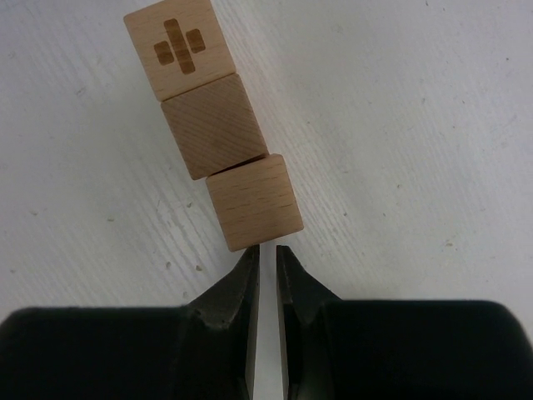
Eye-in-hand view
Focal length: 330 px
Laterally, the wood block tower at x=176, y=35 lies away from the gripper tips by 31 millimetres to the left.
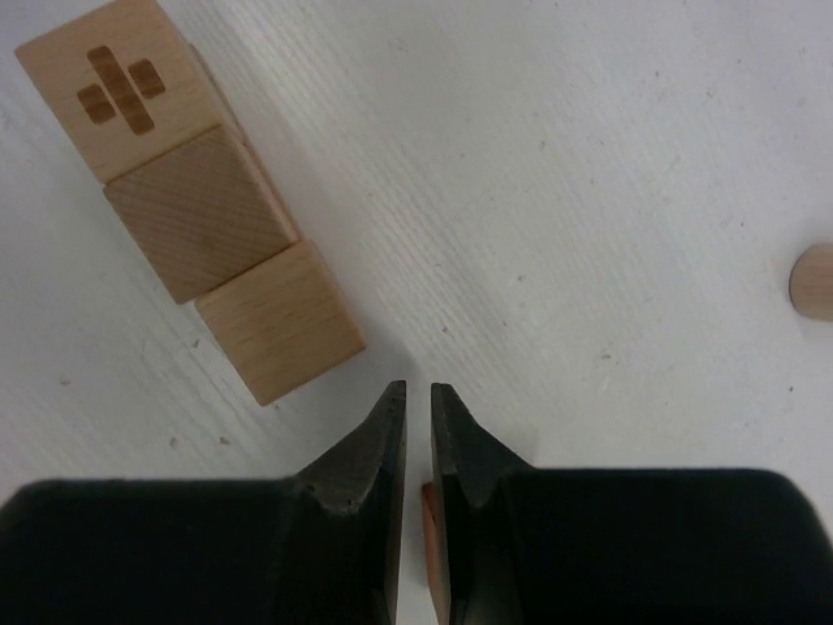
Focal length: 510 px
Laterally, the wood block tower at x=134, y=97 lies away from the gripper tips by 59 millimetres to the left.
